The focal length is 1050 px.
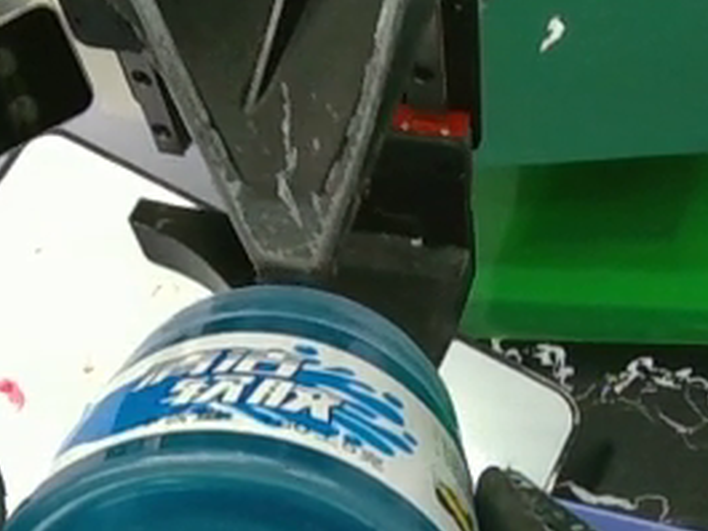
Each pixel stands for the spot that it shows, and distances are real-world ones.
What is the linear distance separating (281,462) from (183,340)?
4.1 centimetres

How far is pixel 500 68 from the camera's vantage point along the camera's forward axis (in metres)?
0.826

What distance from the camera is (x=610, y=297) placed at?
75.1cm

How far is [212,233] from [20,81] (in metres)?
0.071

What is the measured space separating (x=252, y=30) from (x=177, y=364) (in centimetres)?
8.7

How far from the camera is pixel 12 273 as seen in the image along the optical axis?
2.182ft

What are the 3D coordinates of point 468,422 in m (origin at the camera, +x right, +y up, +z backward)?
(0.072, -0.101, -0.665)

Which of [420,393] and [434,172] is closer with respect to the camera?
[420,393]

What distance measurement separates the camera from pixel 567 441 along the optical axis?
0.670m

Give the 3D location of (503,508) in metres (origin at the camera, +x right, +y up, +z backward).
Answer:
(0.019, -0.032, -0.136)

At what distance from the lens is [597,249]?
31.01 inches

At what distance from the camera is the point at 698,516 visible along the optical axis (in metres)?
0.612

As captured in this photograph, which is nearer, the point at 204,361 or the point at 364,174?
the point at 204,361

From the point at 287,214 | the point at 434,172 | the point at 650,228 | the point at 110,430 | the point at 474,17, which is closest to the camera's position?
the point at 110,430

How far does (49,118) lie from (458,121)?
0.126 meters

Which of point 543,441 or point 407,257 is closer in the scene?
point 407,257

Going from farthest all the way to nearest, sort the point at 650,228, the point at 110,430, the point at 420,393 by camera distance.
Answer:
1. the point at 650,228
2. the point at 420,393
3. the point at 110,430

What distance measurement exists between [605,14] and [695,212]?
167 mm

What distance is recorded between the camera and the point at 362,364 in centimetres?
13.8

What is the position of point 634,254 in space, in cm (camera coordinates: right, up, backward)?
(19.7, 0.6, -76.3)

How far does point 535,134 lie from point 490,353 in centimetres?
14.9

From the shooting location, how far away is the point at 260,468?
0.105 meters

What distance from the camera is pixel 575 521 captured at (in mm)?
123
